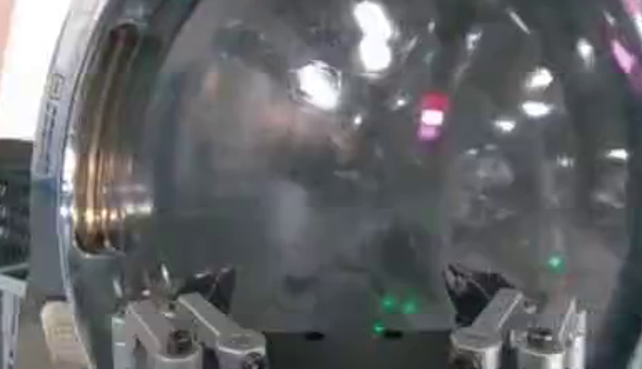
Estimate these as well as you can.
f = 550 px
| the point at x=95, y=244 distance from viewpoint (centimeters) | 44 |
| distance from camera to the point at x=107, y=137 (centimeters) | 44 |
| the point at x=122, y=167 depth value (centimeters) | 45 |
| estimated 3D distance, the point at x=149, y=179 to the point at x=115, y=284 (centimeters) | 9 |
